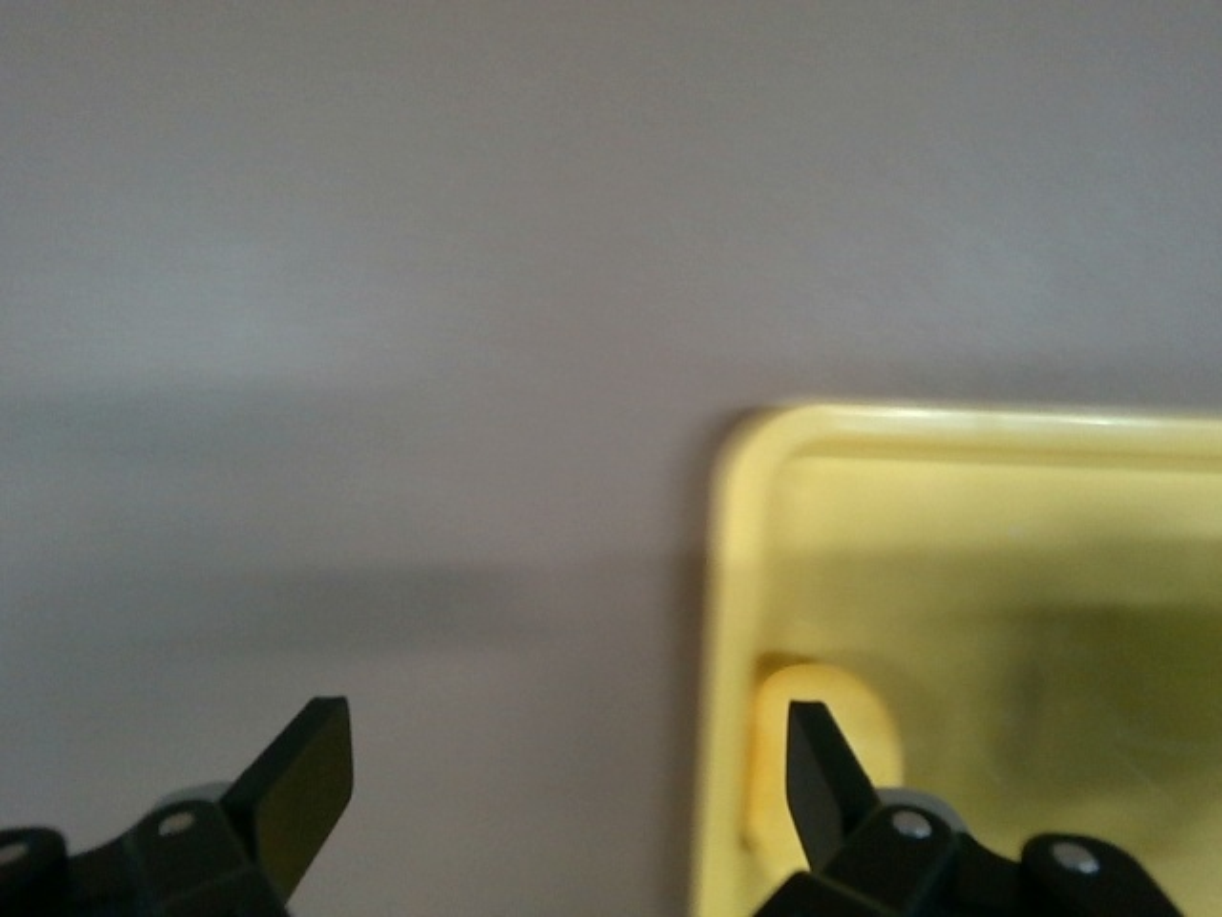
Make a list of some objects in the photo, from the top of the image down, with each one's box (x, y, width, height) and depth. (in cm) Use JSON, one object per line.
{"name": "yellow plastic tray", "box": [693, 405, 529, 512], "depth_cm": 31.7}
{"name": "yellow round object", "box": [743, 663, 160, 218], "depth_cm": 28.7}

